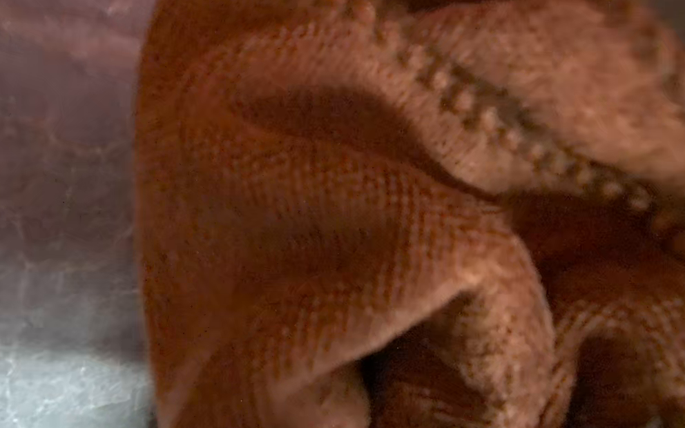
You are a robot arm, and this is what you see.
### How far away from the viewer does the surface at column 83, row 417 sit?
14.4 centimeters

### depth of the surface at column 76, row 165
14.1 centimeters

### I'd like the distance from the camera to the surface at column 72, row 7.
13.9 centimeters

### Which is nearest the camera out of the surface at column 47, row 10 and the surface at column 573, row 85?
the surface at column 573, row 85

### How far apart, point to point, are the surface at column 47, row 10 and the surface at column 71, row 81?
1.8 centimeters

